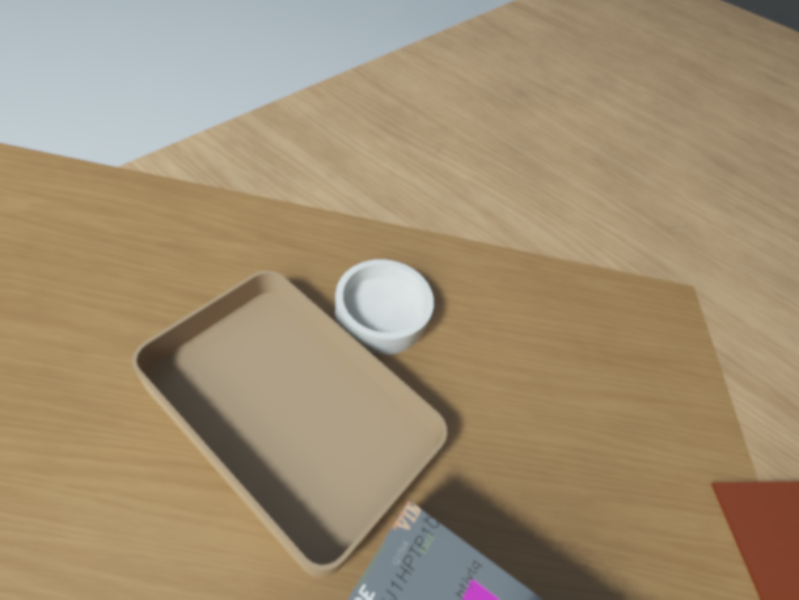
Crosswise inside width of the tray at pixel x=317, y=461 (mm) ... 78 mm
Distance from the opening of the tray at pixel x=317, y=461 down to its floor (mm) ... 18 mm
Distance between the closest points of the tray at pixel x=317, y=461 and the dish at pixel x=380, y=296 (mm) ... 6 mm
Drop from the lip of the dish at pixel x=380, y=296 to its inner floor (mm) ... 13 mm
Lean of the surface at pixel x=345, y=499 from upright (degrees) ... 90 degrees
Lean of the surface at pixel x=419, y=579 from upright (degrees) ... 90 degrees
